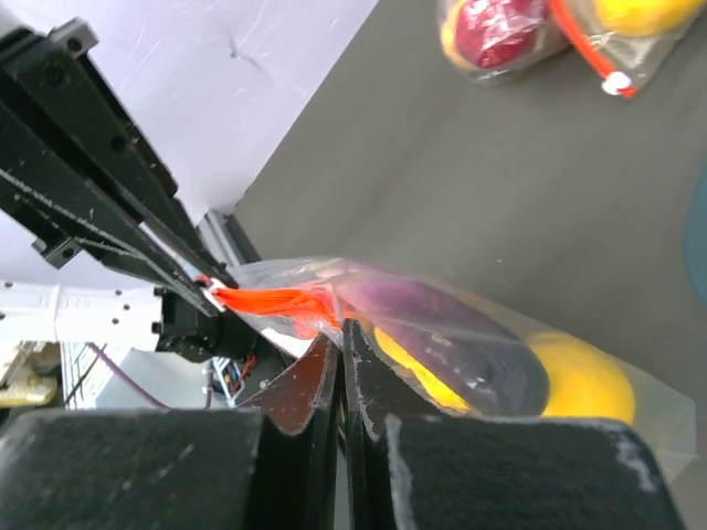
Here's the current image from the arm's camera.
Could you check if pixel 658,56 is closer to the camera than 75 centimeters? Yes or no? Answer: Yes.
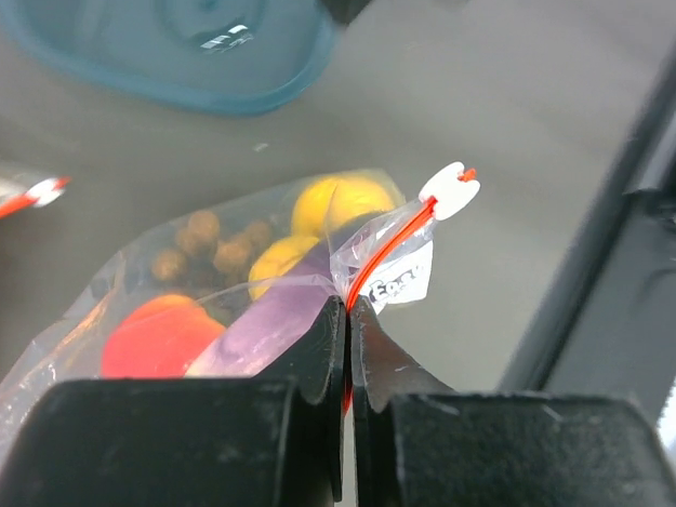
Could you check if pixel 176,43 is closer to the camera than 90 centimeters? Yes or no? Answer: Yes.
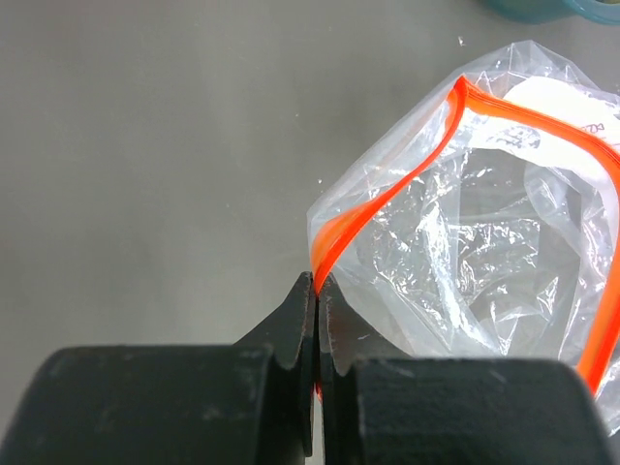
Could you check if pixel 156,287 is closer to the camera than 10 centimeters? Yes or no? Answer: No.
